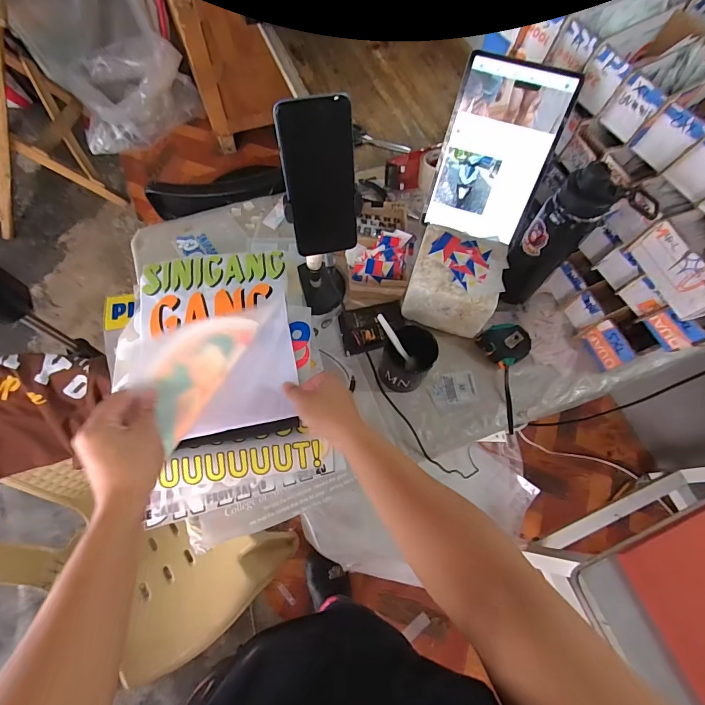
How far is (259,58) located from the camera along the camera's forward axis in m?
1.58

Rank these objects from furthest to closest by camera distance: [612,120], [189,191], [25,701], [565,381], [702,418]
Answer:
[702,418] → [189,191] → [565,381] → [612,120] → [25,701]

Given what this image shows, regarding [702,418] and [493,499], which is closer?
[493,499]

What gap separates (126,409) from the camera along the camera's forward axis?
0.41 m

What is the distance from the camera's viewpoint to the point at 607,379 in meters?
0.69

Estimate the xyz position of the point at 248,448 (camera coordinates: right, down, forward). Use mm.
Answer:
(-151, 140, 557)

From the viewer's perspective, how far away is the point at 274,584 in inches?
47.23

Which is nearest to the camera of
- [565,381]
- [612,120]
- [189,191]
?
[612,120]

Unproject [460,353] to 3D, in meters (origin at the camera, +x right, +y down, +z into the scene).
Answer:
(0.194, 0.002, 0.693)

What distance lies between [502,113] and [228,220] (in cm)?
52.3

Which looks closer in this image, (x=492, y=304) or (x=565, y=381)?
(x=492, y=304)

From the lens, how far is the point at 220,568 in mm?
834

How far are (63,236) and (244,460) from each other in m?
1.81

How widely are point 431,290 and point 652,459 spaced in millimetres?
1314

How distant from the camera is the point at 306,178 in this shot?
0.42 meters

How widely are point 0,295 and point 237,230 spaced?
423mm

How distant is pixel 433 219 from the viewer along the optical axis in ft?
2.17

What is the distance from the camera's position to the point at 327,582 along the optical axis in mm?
1156

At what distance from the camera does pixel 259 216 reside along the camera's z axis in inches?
30.85

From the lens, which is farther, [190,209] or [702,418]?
[702,418]

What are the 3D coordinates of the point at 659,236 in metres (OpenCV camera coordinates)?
(0.422, -0.159, 0.527)

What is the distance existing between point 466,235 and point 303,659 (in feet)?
2.01

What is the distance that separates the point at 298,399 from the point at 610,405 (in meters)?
1.39
